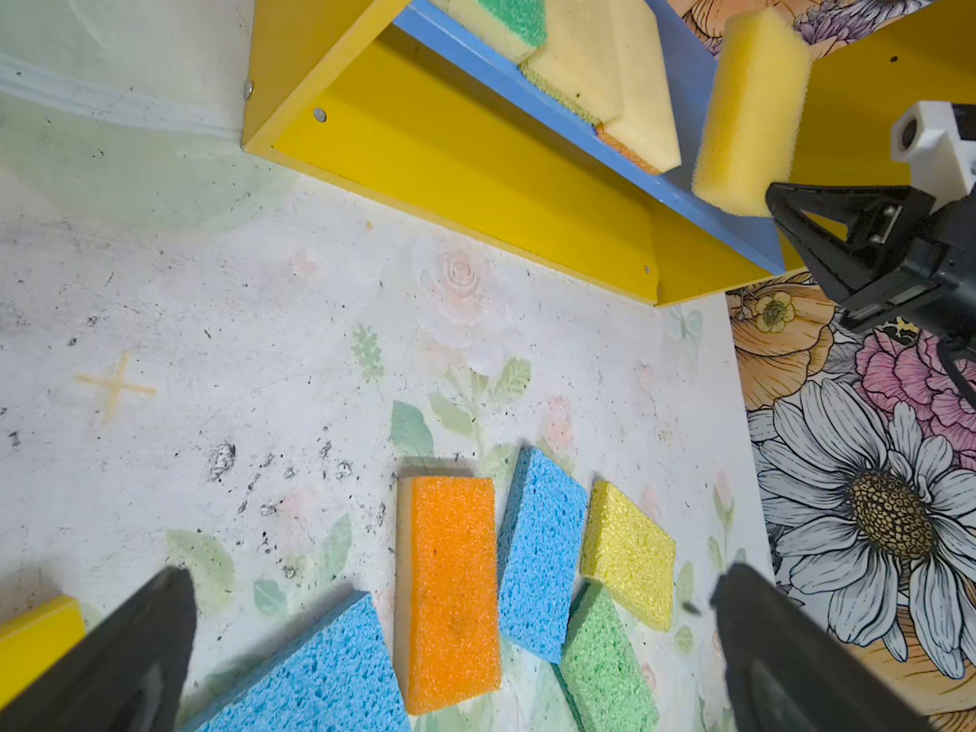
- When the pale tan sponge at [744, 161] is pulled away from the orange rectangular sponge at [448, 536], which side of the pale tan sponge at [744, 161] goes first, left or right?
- right
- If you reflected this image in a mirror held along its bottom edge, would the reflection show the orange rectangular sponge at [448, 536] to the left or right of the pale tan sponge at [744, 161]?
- left
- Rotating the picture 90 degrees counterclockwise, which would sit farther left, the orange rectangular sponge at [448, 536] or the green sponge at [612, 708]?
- the orange rectangular sponge
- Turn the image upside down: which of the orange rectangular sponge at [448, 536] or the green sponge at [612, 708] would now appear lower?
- the orange rectangular sponge
